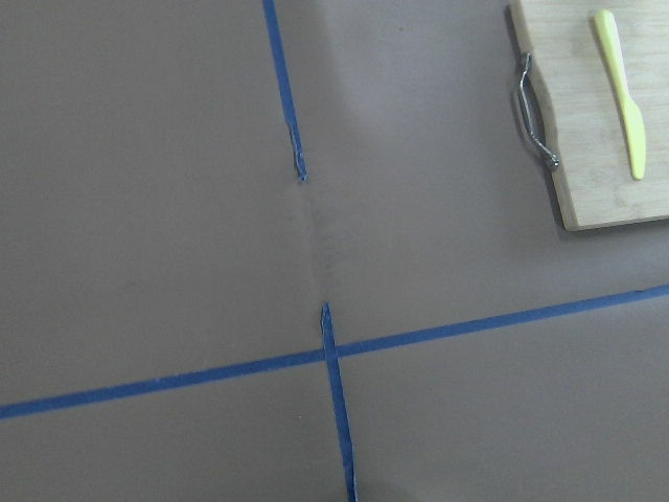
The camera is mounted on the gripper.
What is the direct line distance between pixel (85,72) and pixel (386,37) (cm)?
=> 26.4 centimetres
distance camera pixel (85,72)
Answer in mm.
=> 396 millimetres
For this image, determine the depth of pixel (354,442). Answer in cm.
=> 38.7 centimetres
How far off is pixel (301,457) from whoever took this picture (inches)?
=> 14.9 inches
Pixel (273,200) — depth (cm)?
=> 40.7 centimetres
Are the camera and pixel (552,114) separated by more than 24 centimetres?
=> Yes
